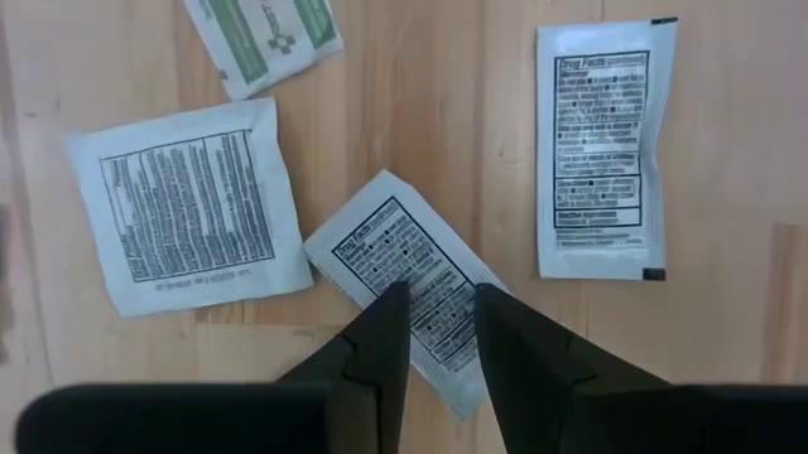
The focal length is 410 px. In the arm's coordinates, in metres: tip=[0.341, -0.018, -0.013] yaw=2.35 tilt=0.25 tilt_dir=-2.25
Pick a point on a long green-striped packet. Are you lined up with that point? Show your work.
Long green-striped packet: pixel (268, 37)
Where the gripper would land: (444, 298)
Error right in the picture ≈ -0.043 m
Error up in the picture ≈ 0.065 m
Picture right, in the arm's axes = (cos(yaw), sin(yaw)) = (cos(2.35), sin(2.35)) = (-0.703, 0.711)
Picture up, in the arm's axes = (-sin(yaw), cos(yaw)) = (-0.711, -0.703)
Move = error right × picture right + error up × picture up = -0.043 × (-0.703, 0.711) + 0.065 × (-0.711, -0.703) = (-0.016, -0.076) m
New position = tip + move = (0.341, -0.018) + (-0.016, -0.076) = (0.325, -0.094) m
Length of the move = √((-0.016)² + (-0.076)²) = 0.078 m
Lined up (within 0.02 m)? 0.078 ≥ 0.02, so no
